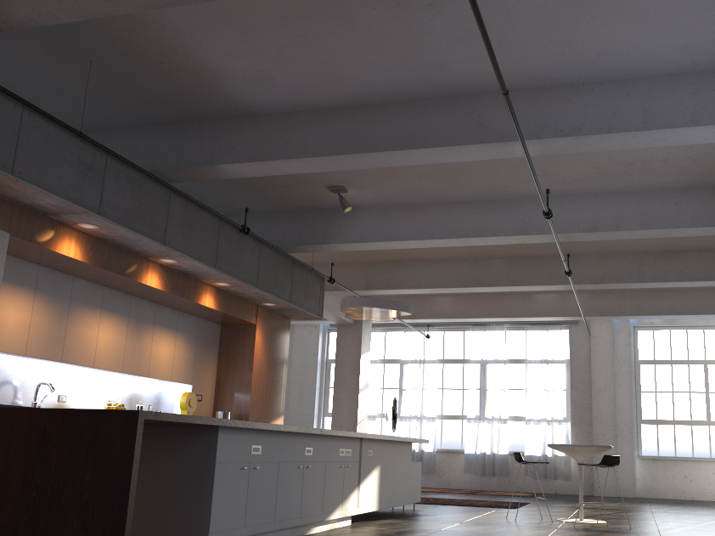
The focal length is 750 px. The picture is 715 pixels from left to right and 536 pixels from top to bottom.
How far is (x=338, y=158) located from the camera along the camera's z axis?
718cm

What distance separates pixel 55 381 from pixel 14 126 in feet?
10.3

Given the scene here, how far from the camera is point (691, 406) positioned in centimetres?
1607

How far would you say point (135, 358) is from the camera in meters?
8.95

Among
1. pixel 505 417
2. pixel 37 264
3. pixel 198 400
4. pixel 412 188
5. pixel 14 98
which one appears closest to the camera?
pixel 14 98

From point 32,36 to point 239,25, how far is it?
1775 mm

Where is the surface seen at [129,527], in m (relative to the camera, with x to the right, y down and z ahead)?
(-1.28, 1.47, 4.35)

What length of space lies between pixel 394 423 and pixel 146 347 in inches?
307

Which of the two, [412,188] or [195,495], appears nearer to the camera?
[195,495]

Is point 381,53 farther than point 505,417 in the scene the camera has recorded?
No

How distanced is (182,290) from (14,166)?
10.5ft

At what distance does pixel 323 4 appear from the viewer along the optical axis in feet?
18.4

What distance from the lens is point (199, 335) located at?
33.6 ft

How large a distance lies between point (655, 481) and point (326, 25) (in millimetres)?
13665

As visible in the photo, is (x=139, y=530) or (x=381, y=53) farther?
(x=381, y=53)

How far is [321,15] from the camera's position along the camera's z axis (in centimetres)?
574

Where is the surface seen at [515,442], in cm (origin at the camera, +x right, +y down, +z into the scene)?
(362, 400, 1703)

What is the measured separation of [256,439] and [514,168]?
4.36 meters

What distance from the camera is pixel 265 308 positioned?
1084 cm

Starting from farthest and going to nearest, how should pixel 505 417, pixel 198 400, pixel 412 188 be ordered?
1. pixel 505 417
2. pixel 198 400
3. pixel 412 188

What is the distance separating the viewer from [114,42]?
636 cm

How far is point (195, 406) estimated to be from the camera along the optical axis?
9.68 meters

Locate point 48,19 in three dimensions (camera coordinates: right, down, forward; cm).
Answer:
(-203, -164, 513)
